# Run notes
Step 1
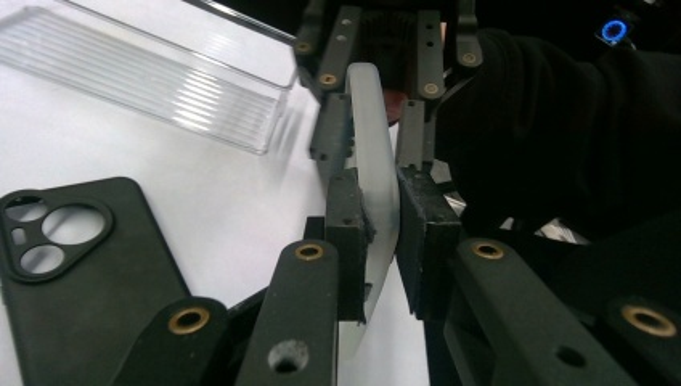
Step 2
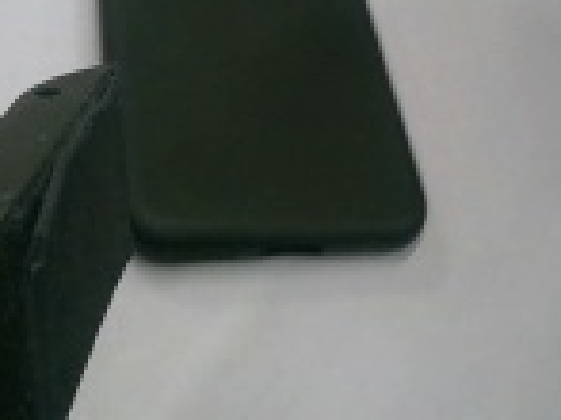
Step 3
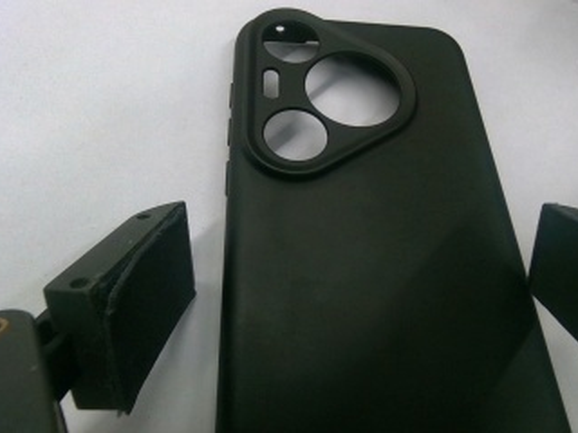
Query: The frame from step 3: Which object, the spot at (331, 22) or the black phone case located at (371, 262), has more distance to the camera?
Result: The more distant is the spot at (331, 22).
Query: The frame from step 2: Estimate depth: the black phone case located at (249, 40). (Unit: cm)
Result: Estimated at 21.7 cm.
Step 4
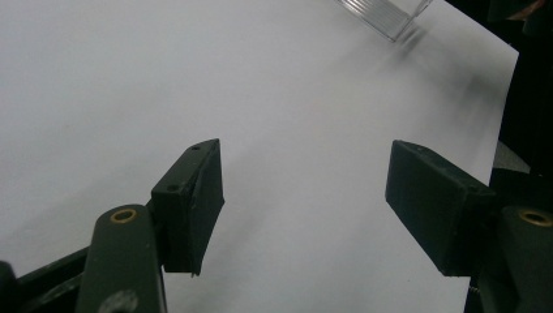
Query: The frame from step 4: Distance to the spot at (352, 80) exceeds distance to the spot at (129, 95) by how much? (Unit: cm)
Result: It's 8.9 cm farther away.
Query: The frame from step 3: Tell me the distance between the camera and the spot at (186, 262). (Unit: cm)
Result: 8.9 cm or so.
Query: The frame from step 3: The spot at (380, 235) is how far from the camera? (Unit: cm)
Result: 9.7 cm, roughly.
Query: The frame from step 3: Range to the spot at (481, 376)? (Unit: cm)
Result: 8.4 cm, roughly.
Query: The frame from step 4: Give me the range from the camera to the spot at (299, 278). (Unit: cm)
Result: It's about 15.4 cm away.
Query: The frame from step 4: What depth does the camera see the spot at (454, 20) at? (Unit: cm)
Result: I'd say 43.1 cm.
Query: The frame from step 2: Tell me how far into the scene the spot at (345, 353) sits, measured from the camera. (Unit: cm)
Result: 19.4 cm, roughly.
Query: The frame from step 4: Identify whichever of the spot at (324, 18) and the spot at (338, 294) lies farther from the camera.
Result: My answer is the spot at (324, 18).
